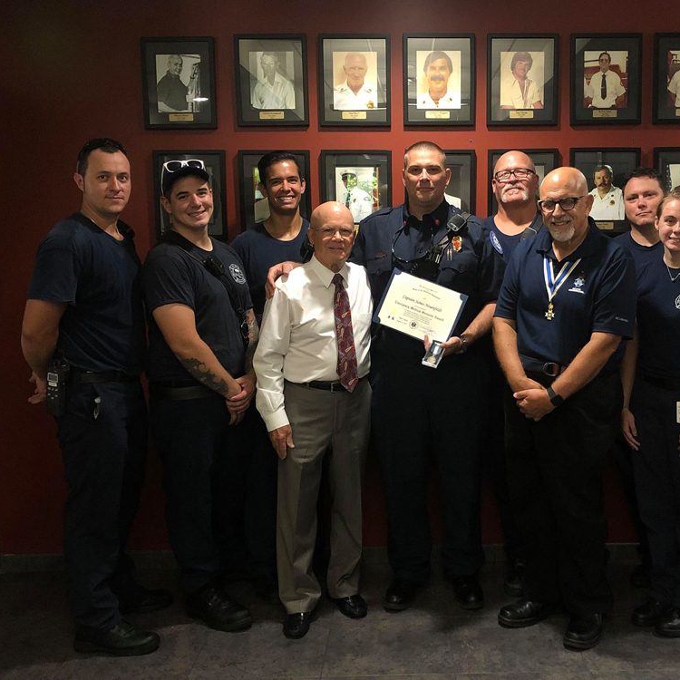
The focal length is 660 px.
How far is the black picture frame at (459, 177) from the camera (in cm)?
352.0
